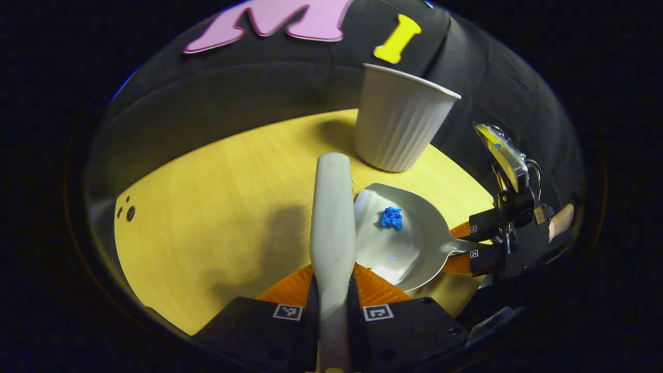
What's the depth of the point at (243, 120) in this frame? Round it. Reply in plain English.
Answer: I'd say 36 cm.
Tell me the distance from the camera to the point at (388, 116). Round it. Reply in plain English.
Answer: 23 cm, roughly.
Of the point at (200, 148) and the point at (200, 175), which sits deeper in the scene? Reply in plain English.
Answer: The point at (200, 148) is the more distant one.
